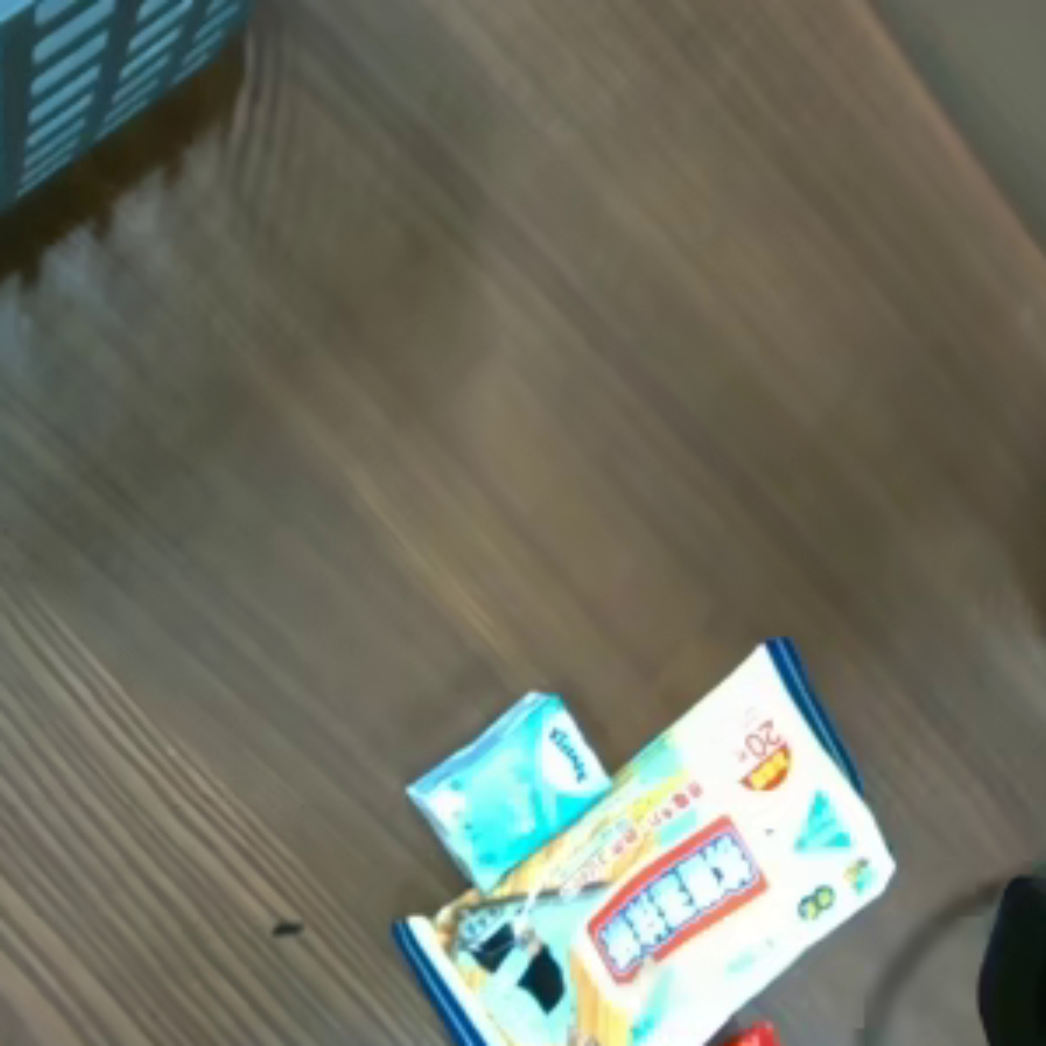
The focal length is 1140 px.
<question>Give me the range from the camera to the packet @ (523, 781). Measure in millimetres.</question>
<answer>About 476 mm.</answer>
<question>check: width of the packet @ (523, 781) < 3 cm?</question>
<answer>nope</answer>
